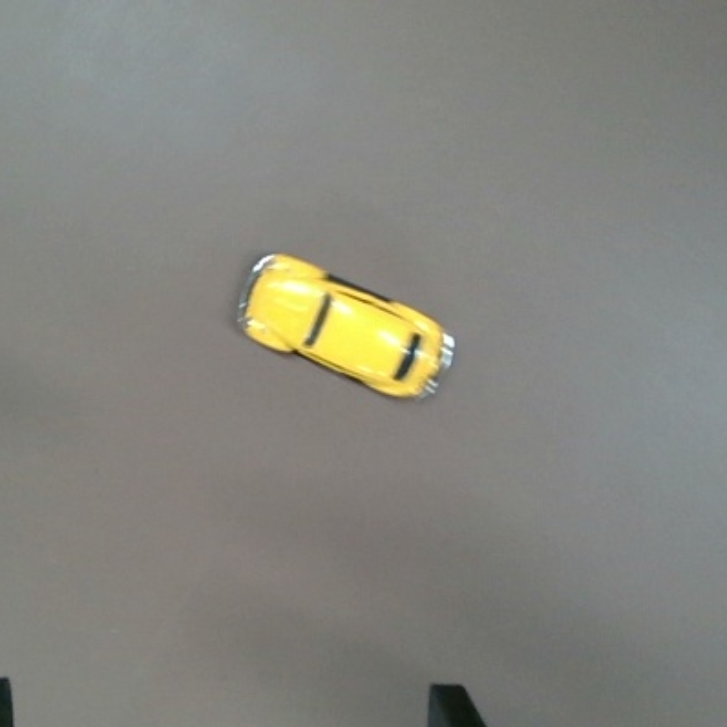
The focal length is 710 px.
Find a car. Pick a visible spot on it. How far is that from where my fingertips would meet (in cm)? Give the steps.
Where the fingertips would meet: at (226, 698), depth ≈ 16.4 cm
Car: at (344, 329), depth ≈ 34.8 cm
Ahead = object depth − fingertip depth = 34.8 − 16.4 = 18.4 cm
Right of the fingertips ≈ 4.6 cm
Down from the fingertips ≈ -11.5 cm
Total distance = √(ahead² + right² + down²) = √(18.4² + 4.6² + (-11.5)²) = 22.2 cm
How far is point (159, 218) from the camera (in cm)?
37.3
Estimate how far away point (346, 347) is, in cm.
35.1
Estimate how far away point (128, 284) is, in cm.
38.1
